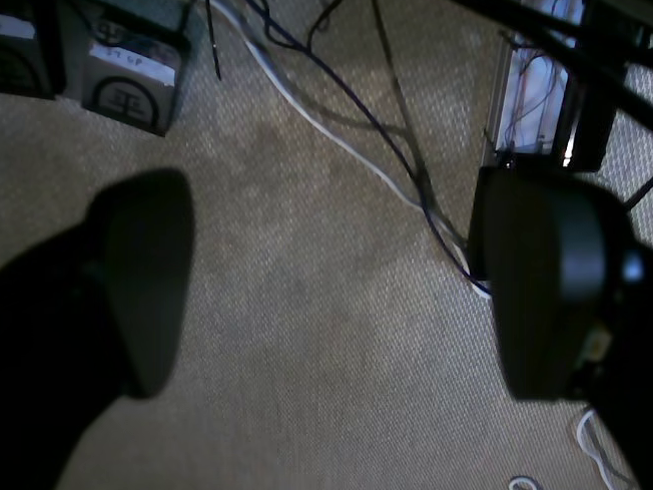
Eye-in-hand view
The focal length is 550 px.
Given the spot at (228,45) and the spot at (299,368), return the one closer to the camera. the spot at (228,45)
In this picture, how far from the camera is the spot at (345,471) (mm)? 795 mm
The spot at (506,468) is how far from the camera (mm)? 769 mm
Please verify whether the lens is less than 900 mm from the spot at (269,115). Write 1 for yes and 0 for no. 1
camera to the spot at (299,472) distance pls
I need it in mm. 806 mm
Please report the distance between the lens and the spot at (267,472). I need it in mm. 811 mm
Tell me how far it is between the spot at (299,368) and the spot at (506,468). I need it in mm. 337 mm
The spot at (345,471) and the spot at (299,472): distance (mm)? 66 mm
